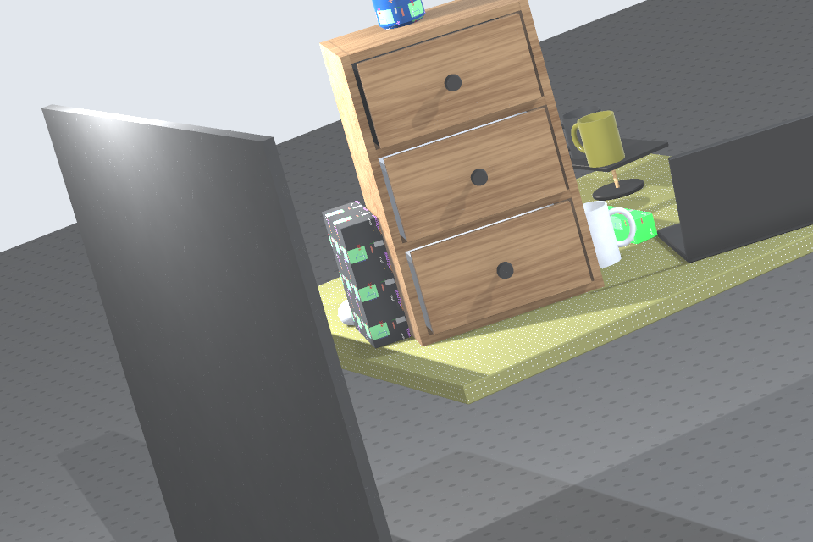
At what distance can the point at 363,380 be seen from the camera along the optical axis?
7313 millimetres

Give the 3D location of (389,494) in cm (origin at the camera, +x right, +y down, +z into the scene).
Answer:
(-3.4, 45.8, 648.5)

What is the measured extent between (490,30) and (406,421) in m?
2.082

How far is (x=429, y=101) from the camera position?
4.975 m

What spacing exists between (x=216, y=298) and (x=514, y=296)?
484 mm

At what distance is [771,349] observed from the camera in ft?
22.008

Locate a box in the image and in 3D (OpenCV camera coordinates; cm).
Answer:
(367, 273), at (-6.4, 0.5, 510.0)

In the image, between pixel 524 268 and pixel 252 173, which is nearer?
pixel 252 173

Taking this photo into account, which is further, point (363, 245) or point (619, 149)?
point (619, 149)

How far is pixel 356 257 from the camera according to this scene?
5.091 metres

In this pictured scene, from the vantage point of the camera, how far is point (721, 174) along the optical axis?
5028 mm

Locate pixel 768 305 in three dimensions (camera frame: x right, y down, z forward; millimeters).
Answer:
(804, 76, 7013)

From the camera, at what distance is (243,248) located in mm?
4792

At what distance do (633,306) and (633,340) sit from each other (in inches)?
82.06

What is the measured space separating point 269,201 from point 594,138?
1059 mm

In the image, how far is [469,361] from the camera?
4.918 m

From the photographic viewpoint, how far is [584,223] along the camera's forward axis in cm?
508.2

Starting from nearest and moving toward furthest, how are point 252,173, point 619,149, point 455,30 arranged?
point 252,173
point 455,30
point 619,149
